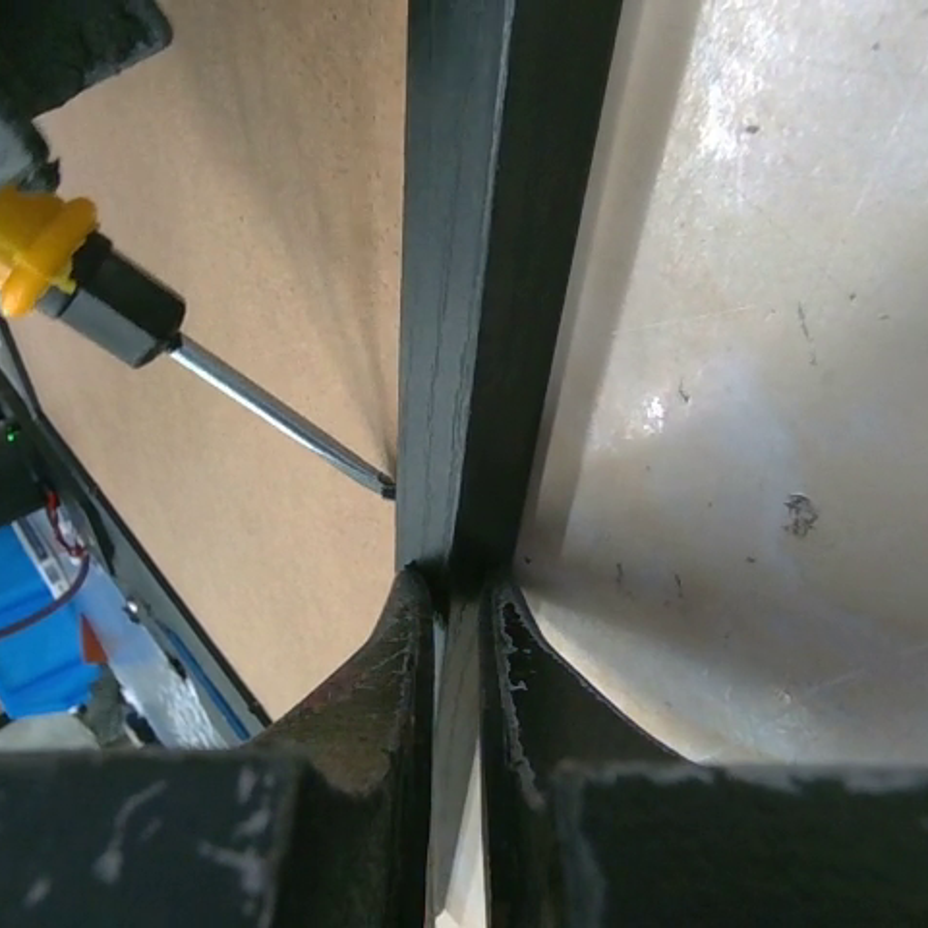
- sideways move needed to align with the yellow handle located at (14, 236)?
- Left: 0.057m.
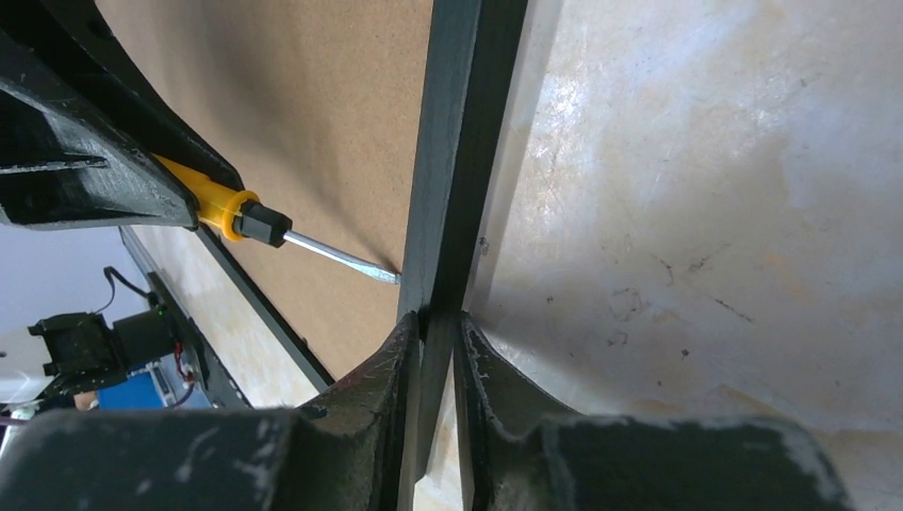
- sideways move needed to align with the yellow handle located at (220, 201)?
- Left: 0.077m.
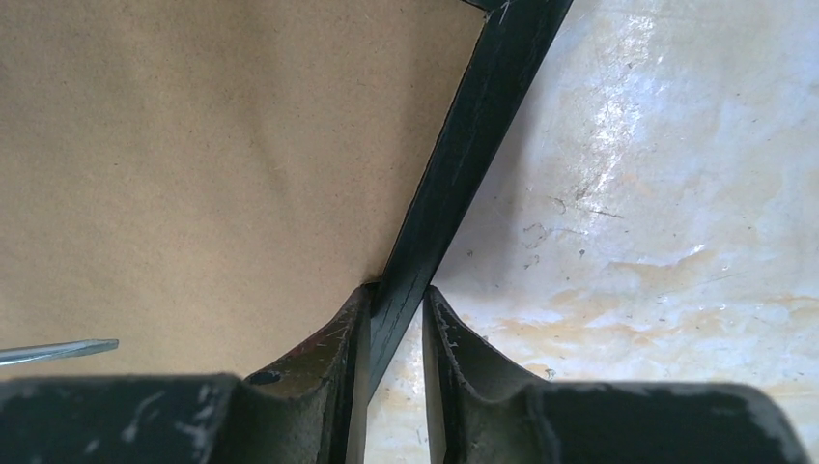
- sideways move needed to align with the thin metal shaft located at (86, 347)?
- Left: 0.169m.
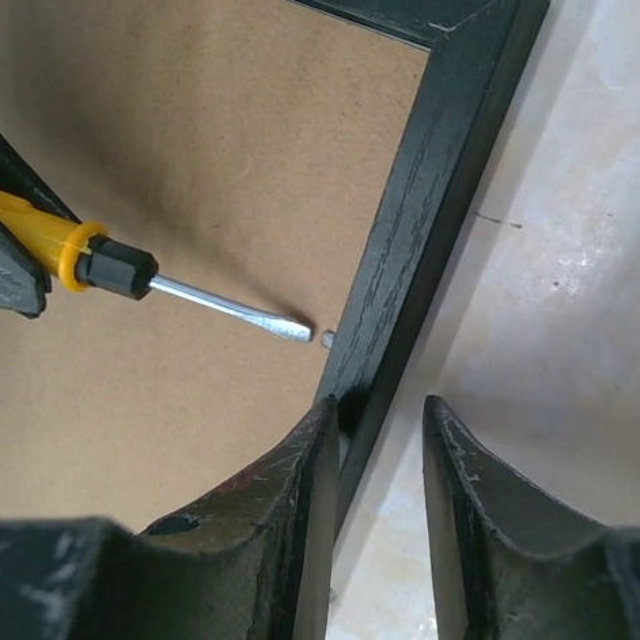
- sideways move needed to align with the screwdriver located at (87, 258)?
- Left: 0.076m.
